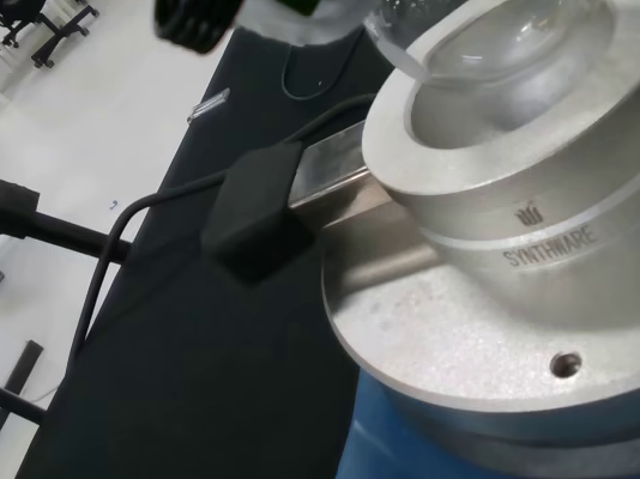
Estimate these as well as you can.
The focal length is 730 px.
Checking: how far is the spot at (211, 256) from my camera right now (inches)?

That's 8.1 inches.

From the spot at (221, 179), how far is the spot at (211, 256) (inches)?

Roughly 11.7 inches in a straight line.

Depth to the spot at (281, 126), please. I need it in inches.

20.7 inches or so.

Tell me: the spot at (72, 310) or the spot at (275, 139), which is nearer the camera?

The spot at (275, 139) is closer.

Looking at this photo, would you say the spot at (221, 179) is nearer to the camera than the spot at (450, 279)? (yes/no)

no

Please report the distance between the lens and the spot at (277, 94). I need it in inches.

It's 22.4 inches away.

